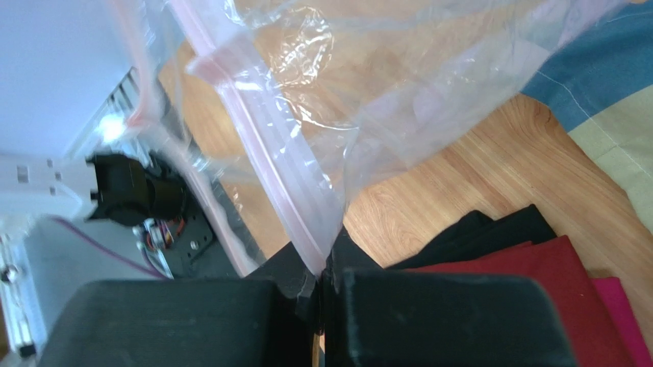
Depth comparison between the point at (330, 268) and the point at (582, 299): which is farther? Answer: The point at (582, 299).
distance camera the point at (183, 173)
Round it. Answer: 54 cm.
Report the depth value at the point at (152, 250). Round it. Answer: 54 cm.
What's the distance from my viewpoint to the point at (84, 160)? Round it. Answer: 39 cm.
